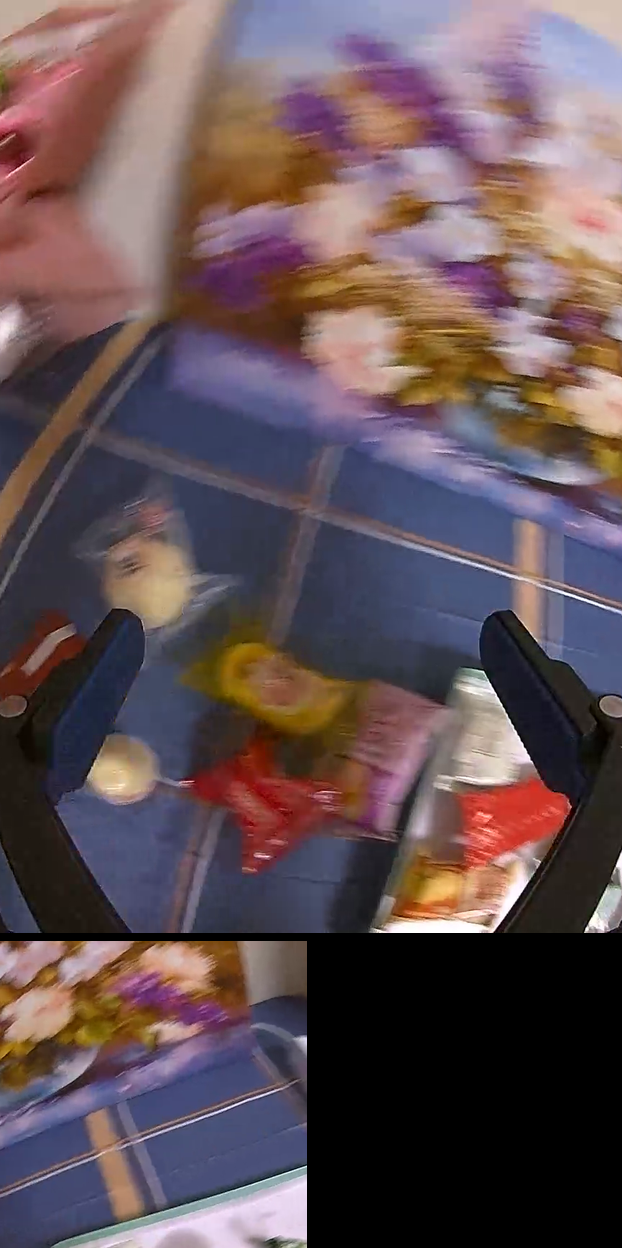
- the point at (274,1193) observed depth: 12.1 inches
- the point at (266,1166) observed depth: 13.2 inches
- the point at (261,1109) observed depth: 15.2 inches
- the point at (242,961) observed depth: 14.6 inches
